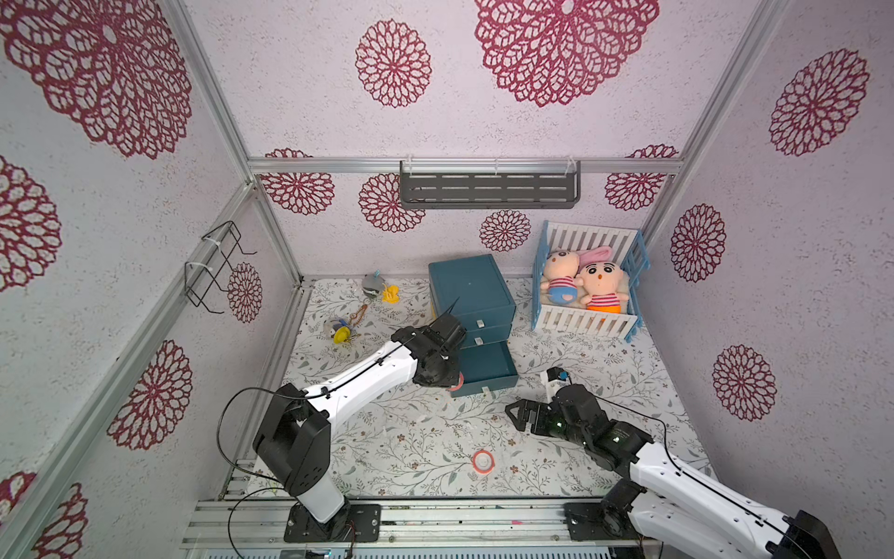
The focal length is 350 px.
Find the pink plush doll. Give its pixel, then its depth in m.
(561, 283), 1.061 m
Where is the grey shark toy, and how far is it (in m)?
(372, 285), 1.146 m
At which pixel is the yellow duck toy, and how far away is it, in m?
(391, 295), 1.167 m
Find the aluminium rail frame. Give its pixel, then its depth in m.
(451, 528), 0.752 m
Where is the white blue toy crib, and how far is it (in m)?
(586, 279), 1.043 m
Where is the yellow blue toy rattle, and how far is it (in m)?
(357, 318), 1.119 m
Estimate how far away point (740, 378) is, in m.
0.802
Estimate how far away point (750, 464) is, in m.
0.772
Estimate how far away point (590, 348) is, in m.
1.056
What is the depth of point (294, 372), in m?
1.004
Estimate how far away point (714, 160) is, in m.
0.879
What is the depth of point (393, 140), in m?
0.915
